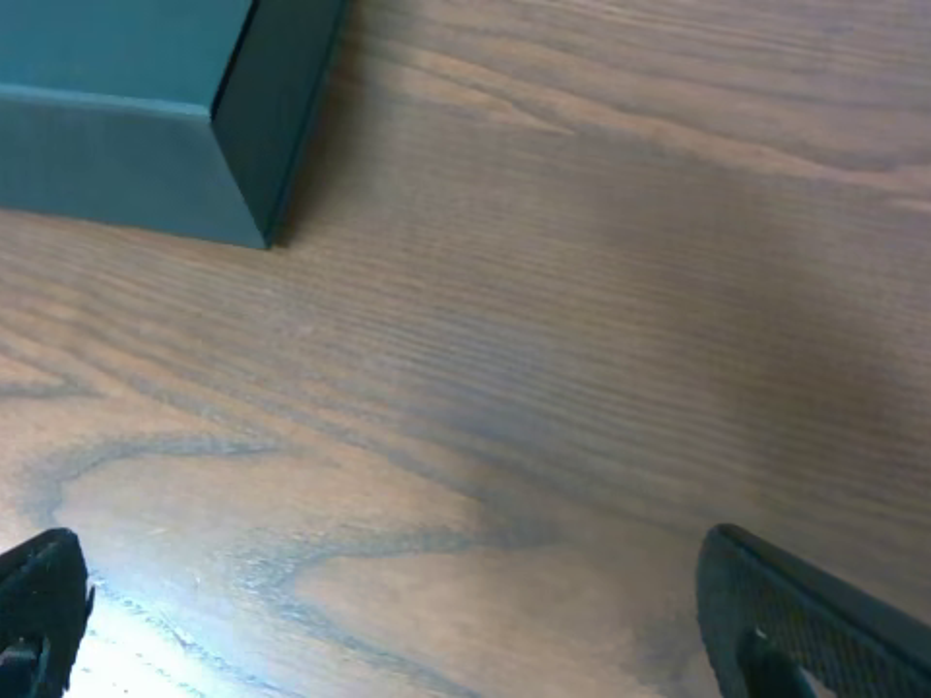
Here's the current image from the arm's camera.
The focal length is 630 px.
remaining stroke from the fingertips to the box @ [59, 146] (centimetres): 16
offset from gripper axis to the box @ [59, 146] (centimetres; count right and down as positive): [-12, -4]
